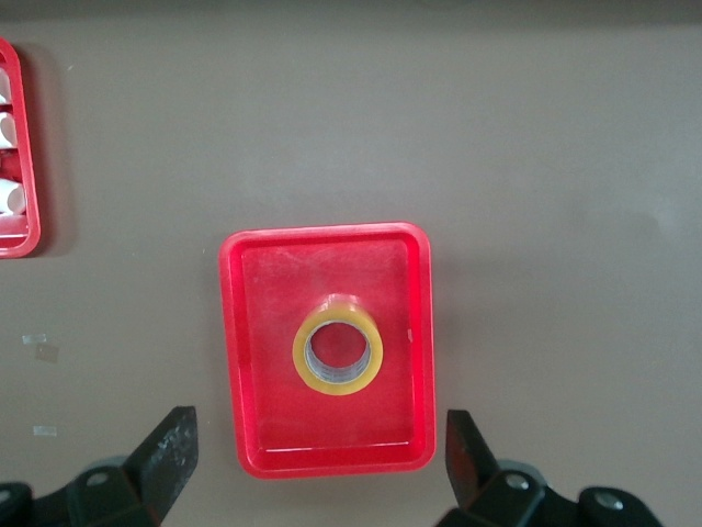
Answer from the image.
Input: How far does the tape at (323,378) sit to either side of the jaws?
Output: Left 2.5 centimetres
Input: How far forward along the gripper's axis does the tape at (323,378) sit relative to the gripper's fingertips?
Output: 36.2 centimetres
